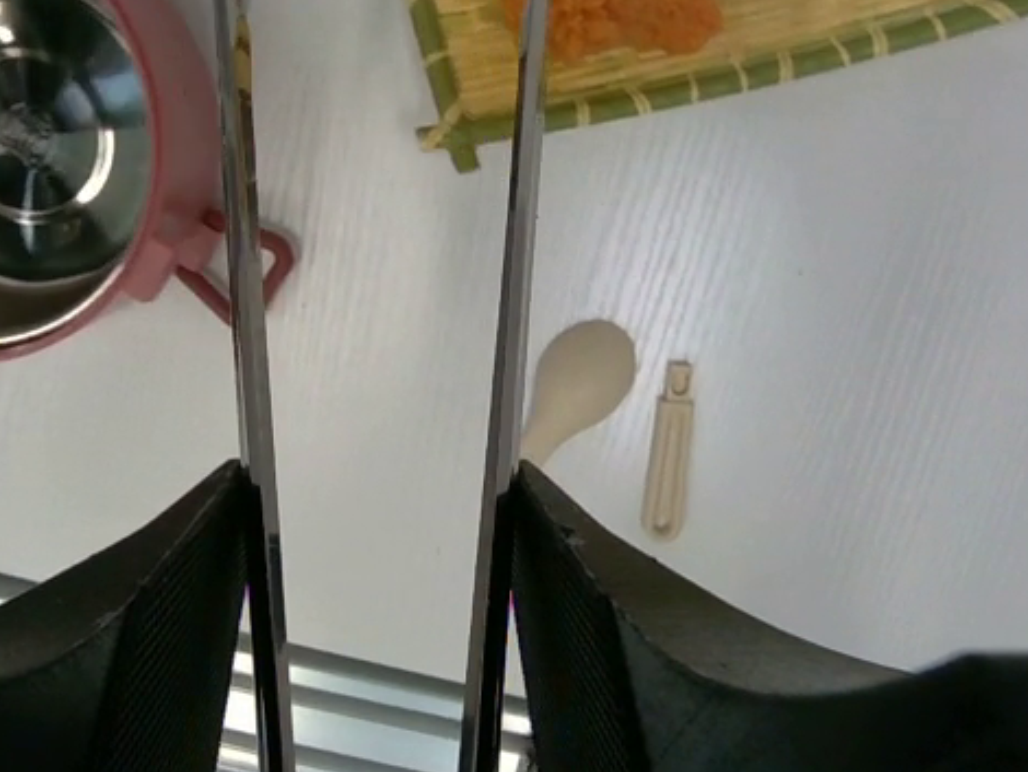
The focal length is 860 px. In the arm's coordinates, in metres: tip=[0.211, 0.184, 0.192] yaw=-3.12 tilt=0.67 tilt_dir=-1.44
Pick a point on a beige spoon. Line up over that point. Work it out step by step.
Beige spoon: pixel (587, 366)
Where the gripper would land: (422, 309)
Error right in the image: about 0.064 m
Error up in the image: about -0.020 m
Image right, in the arm's axes = (cos(yaw), sin(yaw)) = (cos(-3.12), sin(-3.12)) = (-1.000, -0.022)
Image up, in the arm's axes = (-sin(yaw), cos(yaw)) = (0.022, -1.000)
Move = error right * image right + error up * image up = 0.064 * (-1.000, -0.022) + (-0.020) * (0.022, -1.000) = (-0.064, 0.019) m
Goal = tip + move = (0.211, 0.184) + (-0.064, 0.019) = (0.147, 0.203) m
Length of the move = sqrt((-0.064)^2 + 0.019^2) = 0.067 m
Lined up already (within 0.02 m)? 0.067 >= 0.02, so no
